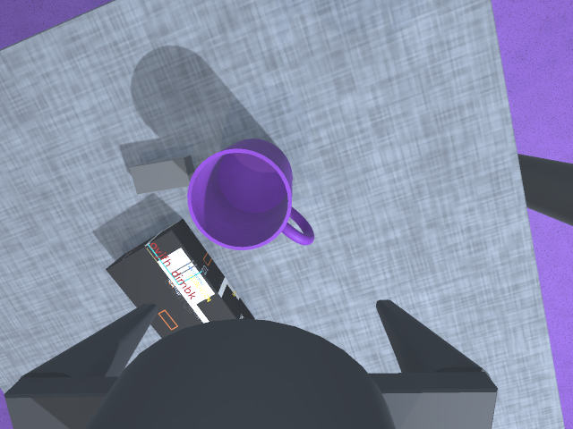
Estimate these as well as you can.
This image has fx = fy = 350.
How long would a straight line from the box at x=177, y=281 to the block at x=162, y=174 be in meters? Tell me briefly.
They're about 0.113 m apart.
What distance is there between the point at x=481, y=46 and the mug at x=245, y=197 in meters? Tell me briefly.
Straight line: 0.273 m.
From the camera, how far is the mug at x=245, y=197 in meters? Tell me briefly.
It's roughly 0.373 m from the lens.
Depth estimate for the point at x=258, y=134, please. (Unit: meters) Tell me briefly.
Looks like 0.358 m.
Guess how far the block at x=162, y=174 is from the lens. (Unit: meters) Tell me briefly.
0.346 m.
How big is the depth gap between the point at x=518, y=382 and the point at x=491, y=155 in meters? Tell me briefly.
Around 0.079 m, I think.
Depth of the box at x=177, y=281 from the viewer in meters? Tell me briefly.
Roughly 0.363 m.
How much distance lies between the point at x=356, y=16 and the point at x=491, y=155, point to point in meters? Tell me briefly.
Around 0.196 m.
